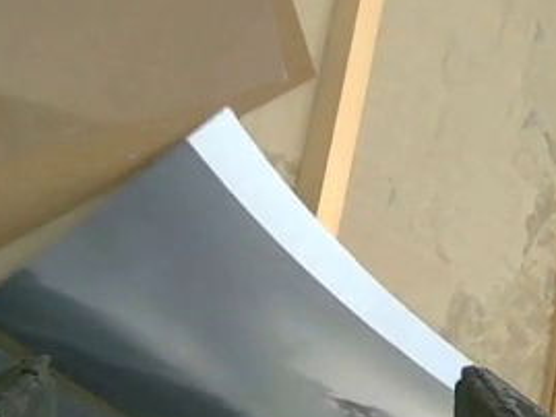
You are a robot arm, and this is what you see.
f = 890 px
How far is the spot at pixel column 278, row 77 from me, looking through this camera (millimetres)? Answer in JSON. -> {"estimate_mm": 495}
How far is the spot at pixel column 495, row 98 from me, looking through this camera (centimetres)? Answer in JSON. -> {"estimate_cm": 65.8}
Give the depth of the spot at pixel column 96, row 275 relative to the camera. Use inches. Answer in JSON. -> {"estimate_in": 16.0}
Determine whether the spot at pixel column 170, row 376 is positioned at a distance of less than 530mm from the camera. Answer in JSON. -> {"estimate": true}
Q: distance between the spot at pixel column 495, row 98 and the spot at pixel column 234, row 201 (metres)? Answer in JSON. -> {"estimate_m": 0.283}
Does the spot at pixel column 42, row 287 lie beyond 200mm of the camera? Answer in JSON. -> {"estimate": true}
